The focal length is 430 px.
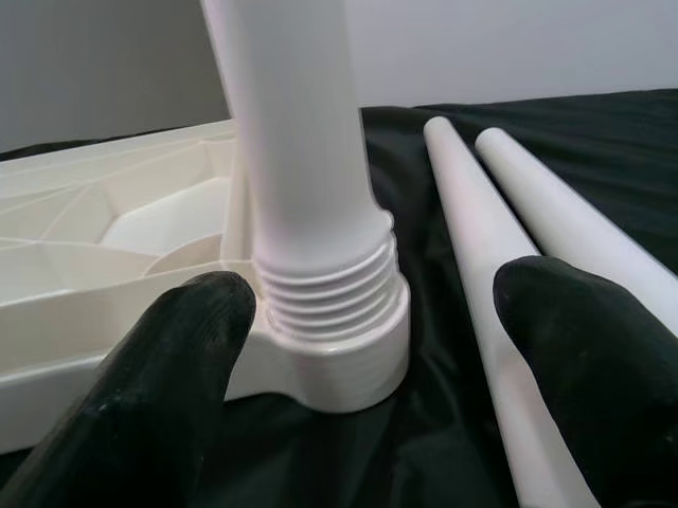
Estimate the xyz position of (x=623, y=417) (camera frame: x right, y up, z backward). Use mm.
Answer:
(40, -24, -61)

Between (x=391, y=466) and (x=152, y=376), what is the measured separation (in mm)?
94

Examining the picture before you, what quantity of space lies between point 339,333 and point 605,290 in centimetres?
7.8

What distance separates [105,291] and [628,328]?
0.143 m

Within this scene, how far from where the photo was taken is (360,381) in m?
0.141

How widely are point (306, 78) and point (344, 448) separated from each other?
11.2cm

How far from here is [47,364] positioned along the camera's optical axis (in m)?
0.135

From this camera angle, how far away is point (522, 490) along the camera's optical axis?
0.092 m

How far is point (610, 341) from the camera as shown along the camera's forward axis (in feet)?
0.209

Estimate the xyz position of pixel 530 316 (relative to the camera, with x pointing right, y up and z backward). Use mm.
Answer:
(38, -14, -85)

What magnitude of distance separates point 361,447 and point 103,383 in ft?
0.330

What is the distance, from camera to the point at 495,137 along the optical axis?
0.286 metres

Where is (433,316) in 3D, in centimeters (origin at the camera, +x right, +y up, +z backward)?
(4.0, -2.9, -18.1)

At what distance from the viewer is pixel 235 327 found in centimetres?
9.0

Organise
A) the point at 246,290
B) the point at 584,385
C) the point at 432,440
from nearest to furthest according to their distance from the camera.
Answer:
the point at 584,385, the point at 246,290, the point at 432,440

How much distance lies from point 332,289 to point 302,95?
0.177ft

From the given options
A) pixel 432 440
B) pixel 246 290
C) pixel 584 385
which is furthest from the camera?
pixel 432 440

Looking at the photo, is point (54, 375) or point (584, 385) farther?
point (54, 375)

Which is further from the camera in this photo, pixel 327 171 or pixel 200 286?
pixel 327 171

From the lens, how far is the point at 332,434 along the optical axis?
0.473 feet

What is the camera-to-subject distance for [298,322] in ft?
0.432

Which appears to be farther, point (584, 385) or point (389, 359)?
point (389, 359)

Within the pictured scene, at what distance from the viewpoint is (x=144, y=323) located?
70 mm
